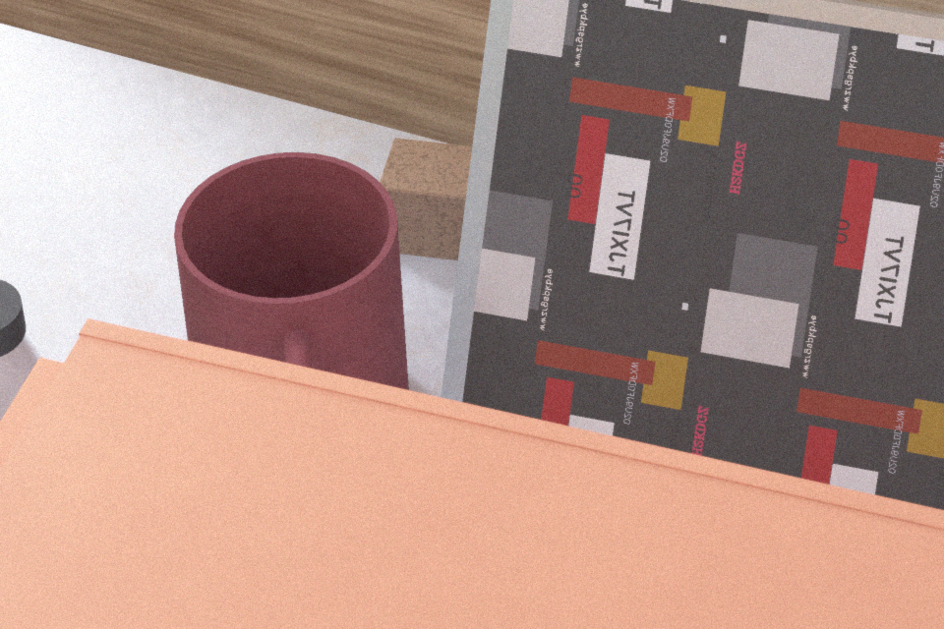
At what distance from the camera does the mug @ (291, 254) appear?
4.4 feet
The spot at (513, 448): less than 1 foot from camera? Yes or no?
no
What's the spatial distance between the spot at (720, 273) and the mug @ (291, 254)?
0.6 feet
Tell me how far into the scene the spot at (720, 273) sits, measured from the camera.
4.2 feet
the depth at the spot at (640, 283)?
4.2 feet
Find the depth of the spot at (751, 257).
4.2 feet
I want to know how far the spot at (513, 448) is from the spot at (640, 283).
1.4 feet
